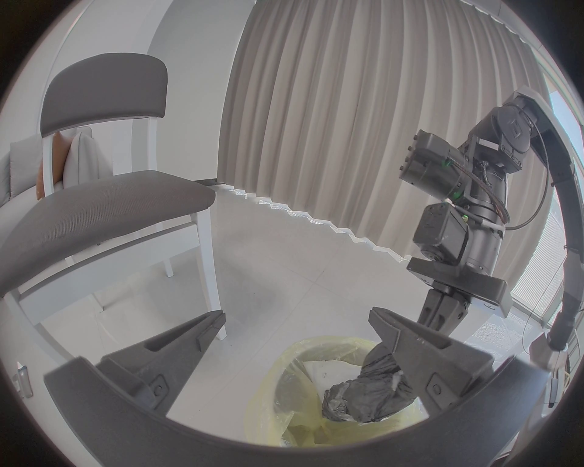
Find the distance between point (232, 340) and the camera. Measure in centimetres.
I'd estimate 41.5 cm.
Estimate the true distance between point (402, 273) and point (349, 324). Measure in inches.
About 26.1 in.
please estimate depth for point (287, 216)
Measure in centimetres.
It's 141.9 cm away.
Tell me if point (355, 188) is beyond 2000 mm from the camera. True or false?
false
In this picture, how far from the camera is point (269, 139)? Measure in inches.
Roughly 54.4 in.
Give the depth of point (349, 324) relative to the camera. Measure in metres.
The depth is 0.540 m.
